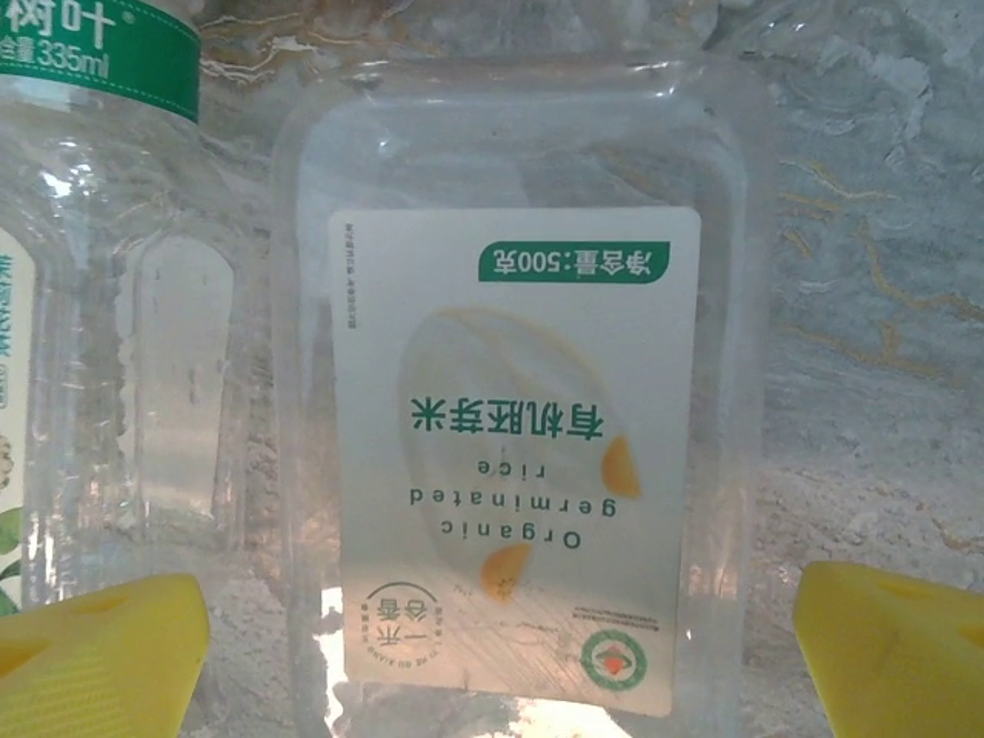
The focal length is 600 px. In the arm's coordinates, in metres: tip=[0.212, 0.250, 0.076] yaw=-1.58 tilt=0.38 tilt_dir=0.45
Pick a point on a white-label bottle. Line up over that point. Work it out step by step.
White-label bottle: pixel (515, 462)
Going straight down, the gripper lands at: (538, 492)
Error right in the picture ≈ -0.005 m
Error up in the picture ≈ 0.008 m
Picture right, in the arm's axes = (cos(yaw), sin(yaw)) = (cos(-1.58), sin(-1.58)) = (-0.009, -1.000)
Picture up, in the arm's axes = (-sin(yaw), cos(yaw)) = (1.000, -0.009)
Move = error right × picture right + error up × picture up = -0.005 × (-0.009, -1.000) + 0.008 × (1.000, -0.009) = (0.008, 0.005) m
Goal = tip + move = (0.212, 0.250) + (0.008, 0.005) = (0.220, 0.255) m
Length of the move = √(0.008² + 0.005²) = 0.009 m
Lined up already (within 0.02 m)? 0.009 < 0.02, so yes
